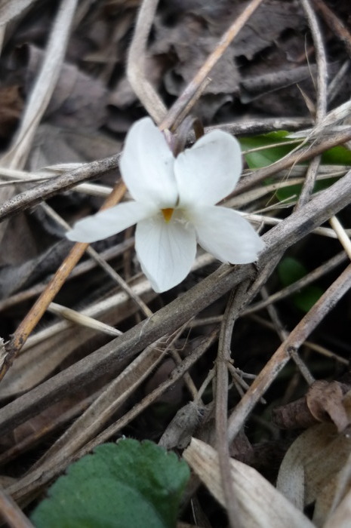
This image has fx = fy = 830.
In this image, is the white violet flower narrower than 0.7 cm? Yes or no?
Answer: no
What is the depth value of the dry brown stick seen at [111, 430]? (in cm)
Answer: 8.9 cm from the camera.
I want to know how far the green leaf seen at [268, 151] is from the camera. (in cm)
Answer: I'd estimate 10.7 cm.
